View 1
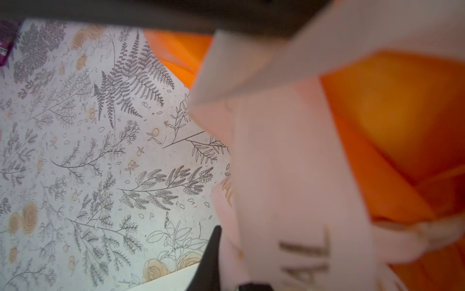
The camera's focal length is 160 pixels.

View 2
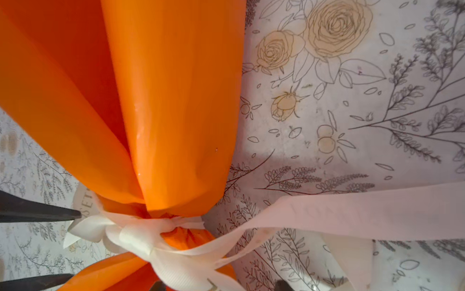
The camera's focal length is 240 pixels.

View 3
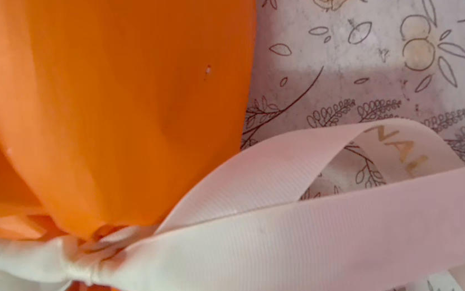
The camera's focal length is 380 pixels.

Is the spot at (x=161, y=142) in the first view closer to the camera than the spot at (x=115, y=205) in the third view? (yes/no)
No.
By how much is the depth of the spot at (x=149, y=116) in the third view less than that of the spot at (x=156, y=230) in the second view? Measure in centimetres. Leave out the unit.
2.3
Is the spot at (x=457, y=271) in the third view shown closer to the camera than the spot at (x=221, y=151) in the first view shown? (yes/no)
Yes.
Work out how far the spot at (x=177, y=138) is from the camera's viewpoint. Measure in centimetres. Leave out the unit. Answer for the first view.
15.6
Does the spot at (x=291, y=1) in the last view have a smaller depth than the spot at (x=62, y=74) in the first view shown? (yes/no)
Yes.
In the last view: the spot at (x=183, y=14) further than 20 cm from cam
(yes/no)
No.
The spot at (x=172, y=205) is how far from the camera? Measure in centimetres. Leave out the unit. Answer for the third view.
12.2
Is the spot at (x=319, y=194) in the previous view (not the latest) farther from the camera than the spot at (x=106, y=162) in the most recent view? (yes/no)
Yes.
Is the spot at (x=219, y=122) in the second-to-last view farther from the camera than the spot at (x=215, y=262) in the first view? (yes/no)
Yes.
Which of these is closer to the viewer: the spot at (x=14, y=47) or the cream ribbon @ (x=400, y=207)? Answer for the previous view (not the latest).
spot at (x=14, y=47)
